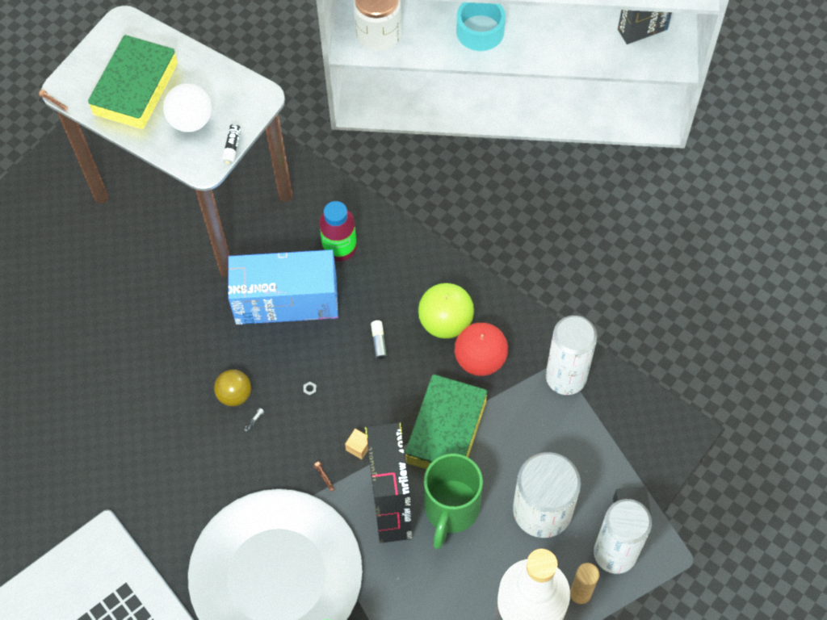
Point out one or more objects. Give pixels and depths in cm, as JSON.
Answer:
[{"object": "cylinder", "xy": [584, 583], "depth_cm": 159.2}, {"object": "battery", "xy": [379, 340], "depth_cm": 181.4}]

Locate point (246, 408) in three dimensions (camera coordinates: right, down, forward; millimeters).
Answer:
(-215, 128, 1789)

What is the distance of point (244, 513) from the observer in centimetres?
171.2

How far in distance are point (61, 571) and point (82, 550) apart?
1.37 inches

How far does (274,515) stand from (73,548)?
9.77 inches

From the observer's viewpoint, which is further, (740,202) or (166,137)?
(740,202)

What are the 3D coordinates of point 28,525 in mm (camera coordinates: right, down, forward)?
(-479, 268, 1724)

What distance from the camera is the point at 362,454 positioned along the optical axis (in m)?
1.75

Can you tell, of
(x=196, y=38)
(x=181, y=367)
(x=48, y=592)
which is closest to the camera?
(x=48, y=592)

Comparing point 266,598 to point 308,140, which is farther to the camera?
point 308,140

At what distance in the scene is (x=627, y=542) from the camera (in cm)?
156.9

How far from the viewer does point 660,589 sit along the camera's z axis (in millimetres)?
2386

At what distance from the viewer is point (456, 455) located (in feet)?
5.44

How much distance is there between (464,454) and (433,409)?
0.07 meters

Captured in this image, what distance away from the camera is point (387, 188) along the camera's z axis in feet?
9.02

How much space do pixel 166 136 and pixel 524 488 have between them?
603 mm

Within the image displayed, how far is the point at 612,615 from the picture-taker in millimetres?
2367

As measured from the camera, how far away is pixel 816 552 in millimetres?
2411
